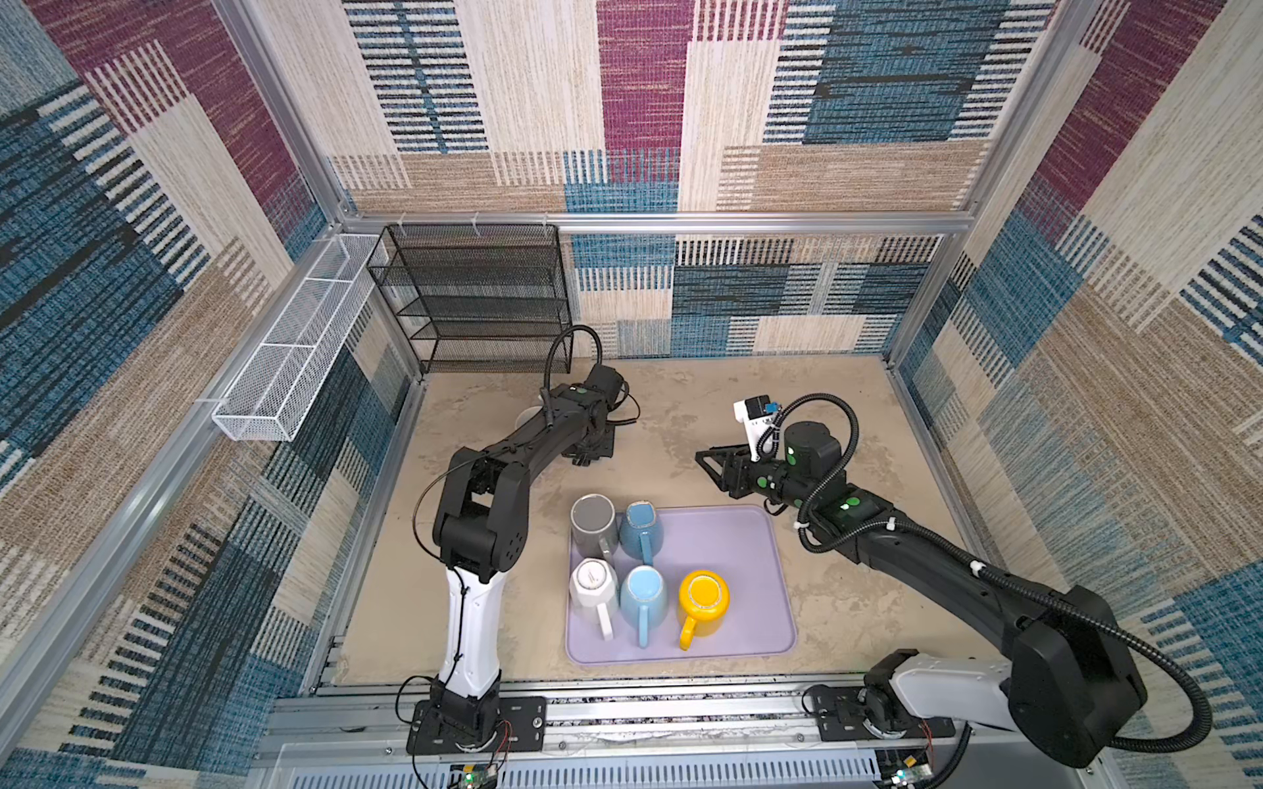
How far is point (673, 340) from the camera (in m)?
1.236
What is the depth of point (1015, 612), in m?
0.446
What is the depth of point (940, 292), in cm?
108.9
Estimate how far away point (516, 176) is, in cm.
90.7
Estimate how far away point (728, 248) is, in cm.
104.3
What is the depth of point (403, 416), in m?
1.198
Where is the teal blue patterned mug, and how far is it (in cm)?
(641, 534), 84.8 cm
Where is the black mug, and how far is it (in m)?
(615, 397), 0.847 m
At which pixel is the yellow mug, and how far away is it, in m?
(705, 596), 0.771 m
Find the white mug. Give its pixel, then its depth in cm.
(593, 590), 76.9 cm
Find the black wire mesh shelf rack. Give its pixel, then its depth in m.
(469, 298), 1.122 m
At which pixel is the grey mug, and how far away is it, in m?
(593, 518), 0.846 m
